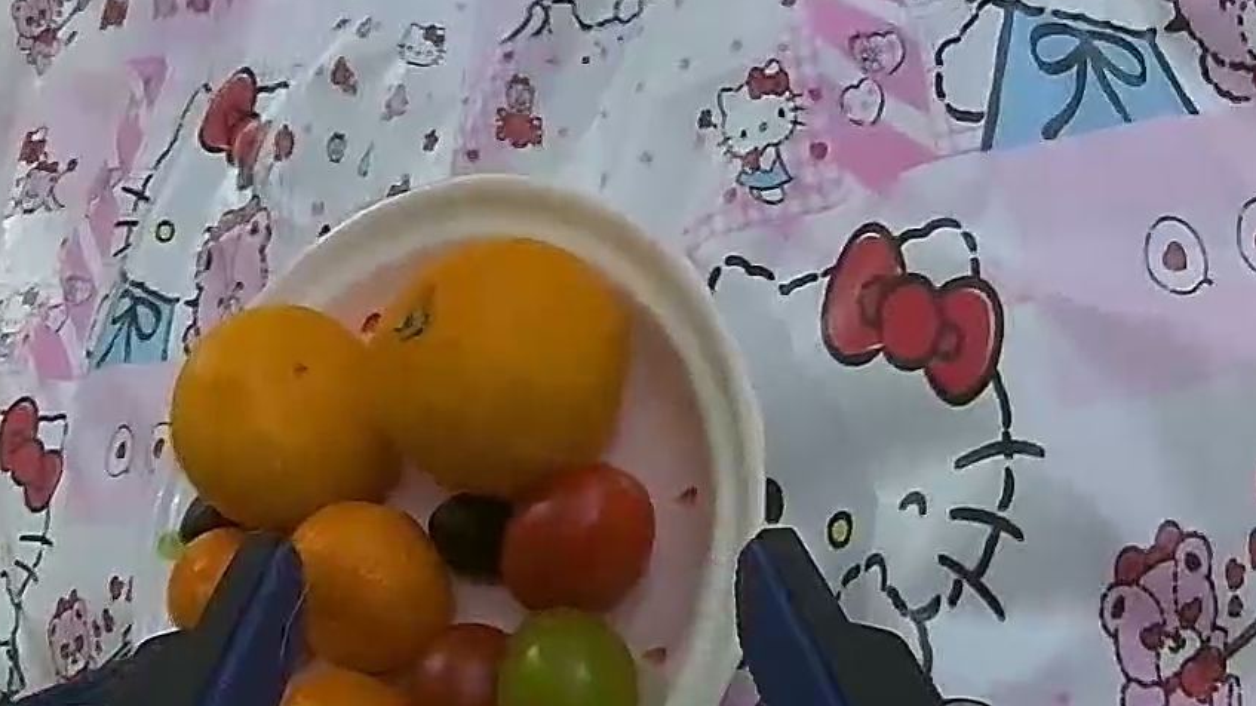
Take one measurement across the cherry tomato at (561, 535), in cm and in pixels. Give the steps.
Physical span ≈ 3.3 cm
Endpoints: (505, 533), (653, 539)
Span in pixels = √((653 - 505)² + (539 - 533)²) = 148 px
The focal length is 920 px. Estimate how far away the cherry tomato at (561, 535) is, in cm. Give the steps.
Depth = focal length · physical span / span in pixels = 920 · 3.3 / 148 = 20.5 cm
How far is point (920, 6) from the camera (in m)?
0.20
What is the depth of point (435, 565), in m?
0.21
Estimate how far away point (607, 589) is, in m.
0.19
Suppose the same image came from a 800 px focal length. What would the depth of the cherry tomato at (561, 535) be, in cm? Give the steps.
Depth = focal length · physical span / span in pixels = 800 · 3.3 / 148 = 17.8 cm
